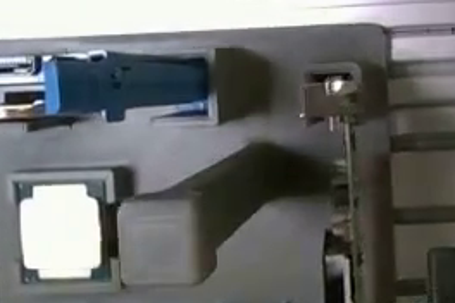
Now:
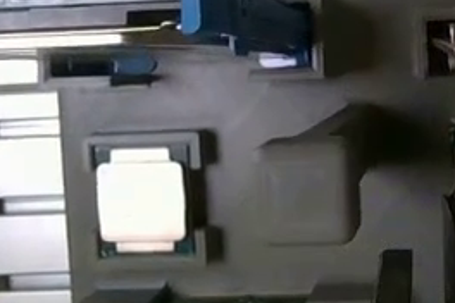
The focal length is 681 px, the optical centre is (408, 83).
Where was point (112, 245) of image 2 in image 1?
[35, 272]
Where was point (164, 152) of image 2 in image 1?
[82, 188]
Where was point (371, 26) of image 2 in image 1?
[271, 73]
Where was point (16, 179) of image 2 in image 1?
out of view
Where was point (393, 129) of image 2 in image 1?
[292, 167]
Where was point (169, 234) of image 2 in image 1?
[86, 263]
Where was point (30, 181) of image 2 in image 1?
out of view
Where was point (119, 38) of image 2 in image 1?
[1, 113]
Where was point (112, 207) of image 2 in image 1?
[33, 239]
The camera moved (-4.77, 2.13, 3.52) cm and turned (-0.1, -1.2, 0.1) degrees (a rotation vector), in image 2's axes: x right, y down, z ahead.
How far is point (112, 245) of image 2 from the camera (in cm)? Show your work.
Same point in image 1: (35, 272)
Lens distortion: too large to triangulate
Depth by eye ≈ 32.3 cm
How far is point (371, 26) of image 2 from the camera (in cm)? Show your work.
Same point in image 1: (271, 73)
Lens distortion: small
Corrected for the turn = (271, 73) rotated by (0.1, 1.2, -0.1) degrees = (286, 72)
Parallax in x = 286 − 371 = -85 px
Pixels from centre = 286 − 408 = -122 px
Depth = (focal length × move right − pixels from centre × move ahead) / parallax = (681 × (-4.77) − (-122) × 3.52) / (-85) = (-3248.37 − (-429.44)) / (-85) = -2818.93 / (-85) = 33.2 cm
